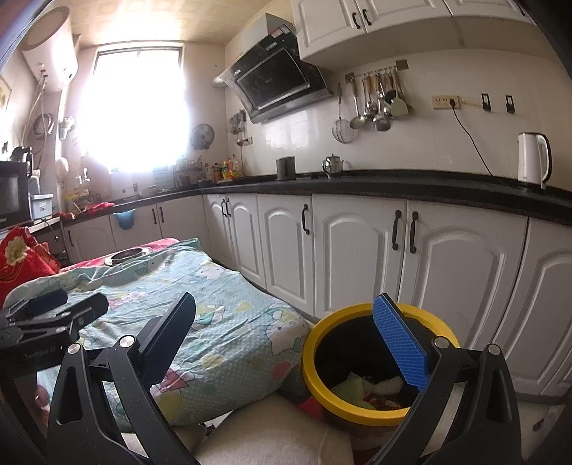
the yellow-rimmed bin seen at x=315, y=376 depth estimate:
0.265 metres.
depth at point x=127, y=118:
1.631 metres.
which nearer point x=424, y=77 vs point x=157, y=265:
Point x=157, y=265.
distance from camera to point x=254, y=194:
1.180 metres.
nearer the camera, point x=118, y=174 or point x=343, y=81:
Point x=343, y=81.
depth of point x=278, y=352:
0.281 metres.
point x=157, y=265 to the yellow-rimmed bin seen at x=315, y=376 dist:
0.521 metres.
